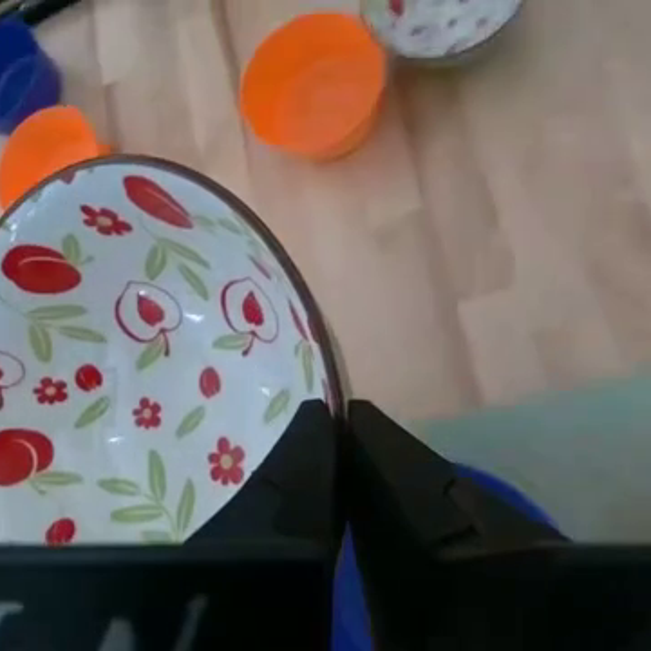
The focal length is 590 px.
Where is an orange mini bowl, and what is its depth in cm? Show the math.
Location: (313, 73)
Edge pixels: (247, 64), (378, 100)
Apparent size = √((378 - 247)² + (100 - 64)²) = 136 px
True size ≈ 11.1 cm
Distance = focal length · true size / apparent size = 590 · 11.1 / 136 = 48.2 cm
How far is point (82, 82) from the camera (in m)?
0.60
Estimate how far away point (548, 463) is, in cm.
25.7
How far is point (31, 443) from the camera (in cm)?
15.0
